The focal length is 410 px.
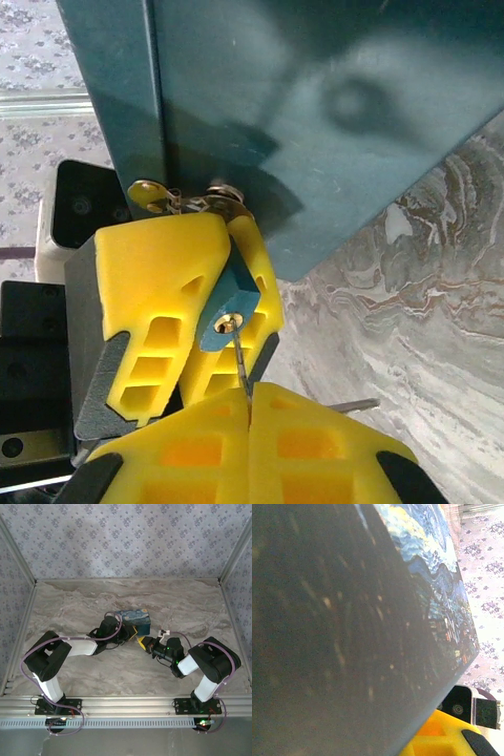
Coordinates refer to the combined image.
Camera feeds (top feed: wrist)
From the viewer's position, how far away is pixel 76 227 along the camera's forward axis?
0.583 feet

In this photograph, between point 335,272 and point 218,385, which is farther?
point 335,272

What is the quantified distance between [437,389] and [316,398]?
172 millimetres

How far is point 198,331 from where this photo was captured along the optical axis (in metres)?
0.109

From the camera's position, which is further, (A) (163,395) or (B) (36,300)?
(B) (36,300)

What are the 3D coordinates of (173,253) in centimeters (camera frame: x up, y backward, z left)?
(0.0, -10.1, 1.9)

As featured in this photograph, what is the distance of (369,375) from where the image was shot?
226 mm

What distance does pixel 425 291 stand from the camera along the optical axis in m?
0.168

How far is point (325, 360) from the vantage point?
0.966 ft

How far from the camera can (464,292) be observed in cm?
14.6

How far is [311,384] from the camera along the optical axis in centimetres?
33.4

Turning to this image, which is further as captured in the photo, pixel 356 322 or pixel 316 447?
pixel 356 322

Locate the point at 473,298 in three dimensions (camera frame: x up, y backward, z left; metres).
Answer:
(-0.016, -0.142, -0.076)

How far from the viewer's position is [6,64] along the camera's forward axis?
68.2cm

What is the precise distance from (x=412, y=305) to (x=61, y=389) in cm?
14.3

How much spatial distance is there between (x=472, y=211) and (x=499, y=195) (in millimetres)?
13

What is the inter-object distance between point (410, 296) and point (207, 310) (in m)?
0.110
